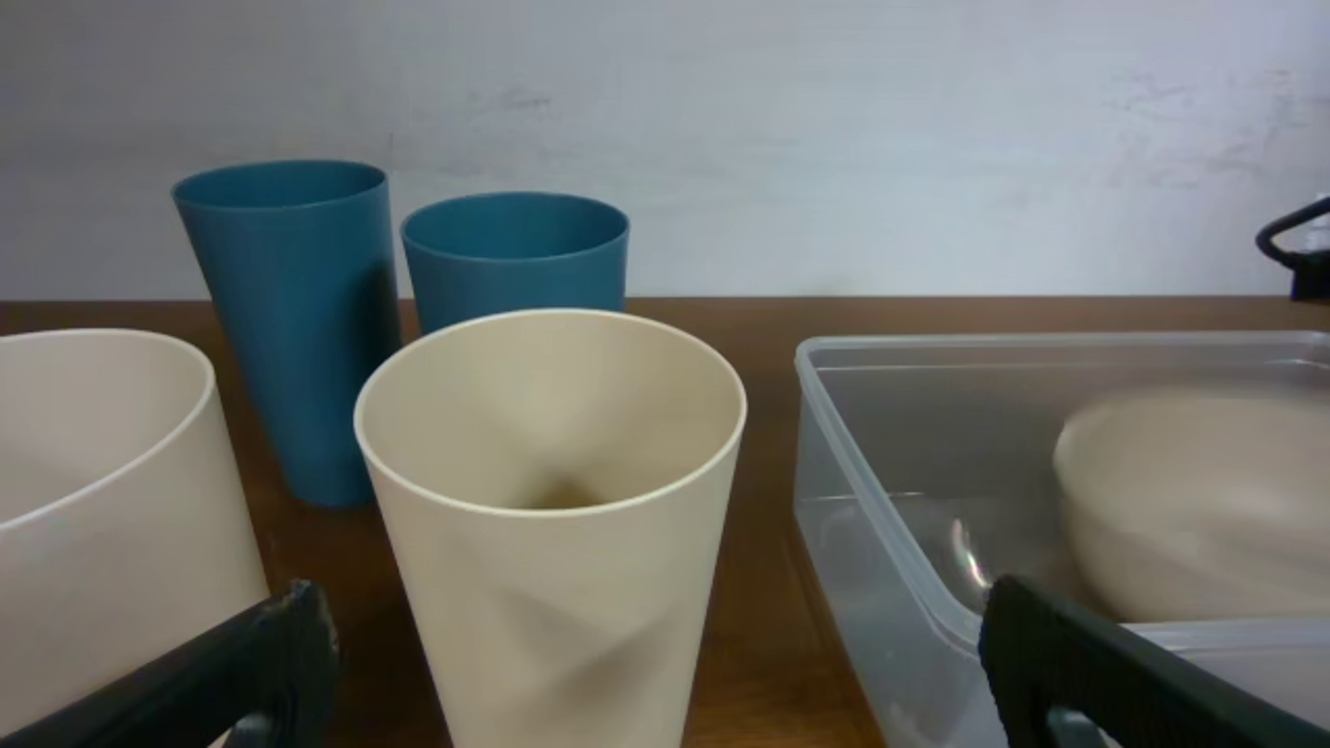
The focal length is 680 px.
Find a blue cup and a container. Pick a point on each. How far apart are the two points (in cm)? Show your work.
Blue cup: at (287, 225), depth ≈ 27.9 cm
Container: at (936, 412), depth ≈ 36.2 cm
Gap across the image ≈ 31.4 cm
Depth gap = 36.2 - 27.9 = 8.3 cm
Distance = √(gap across the image² + depth gap²) = √(31.4² + 8.3²) = 32.5 cm
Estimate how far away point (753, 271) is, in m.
0.651
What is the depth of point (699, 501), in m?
0.147
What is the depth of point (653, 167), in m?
0.593
